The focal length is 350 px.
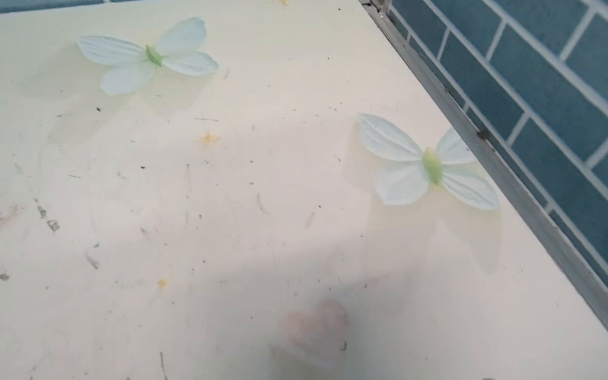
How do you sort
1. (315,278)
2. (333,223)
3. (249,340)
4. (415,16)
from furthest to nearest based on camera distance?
1. (415,16)
2. (333,223)
3. (315,278)
4. (249,340)

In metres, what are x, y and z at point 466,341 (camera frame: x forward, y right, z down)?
(0.179, 0.087, 0.075)

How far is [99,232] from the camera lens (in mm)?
207

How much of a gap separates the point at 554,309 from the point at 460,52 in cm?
23.7

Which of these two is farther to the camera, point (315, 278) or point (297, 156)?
point (297, 156)

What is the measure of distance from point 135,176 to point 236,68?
122 mm

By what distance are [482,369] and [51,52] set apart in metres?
0.38

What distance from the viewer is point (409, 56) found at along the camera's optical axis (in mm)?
327

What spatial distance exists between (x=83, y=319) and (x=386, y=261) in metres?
0.16

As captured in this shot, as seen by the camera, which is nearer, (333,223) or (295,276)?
(295,276)

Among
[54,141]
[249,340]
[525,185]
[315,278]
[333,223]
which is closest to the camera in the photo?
[249,340]

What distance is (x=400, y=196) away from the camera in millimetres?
231

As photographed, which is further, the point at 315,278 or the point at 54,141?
the point at 54,141

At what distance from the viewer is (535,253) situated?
0.21m

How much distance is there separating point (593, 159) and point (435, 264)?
0.14 meters

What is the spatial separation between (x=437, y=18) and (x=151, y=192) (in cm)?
31.4

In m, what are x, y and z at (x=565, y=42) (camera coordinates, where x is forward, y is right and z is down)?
(0.234, 0.183, -0.096)

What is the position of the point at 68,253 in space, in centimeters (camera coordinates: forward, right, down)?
(19.9, -13.0, 3.3)

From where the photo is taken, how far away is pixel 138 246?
203mm

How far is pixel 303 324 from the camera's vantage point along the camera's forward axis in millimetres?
181

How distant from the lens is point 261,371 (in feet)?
0.55

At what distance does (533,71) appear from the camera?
0.26 metres

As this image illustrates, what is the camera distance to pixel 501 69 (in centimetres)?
29.0
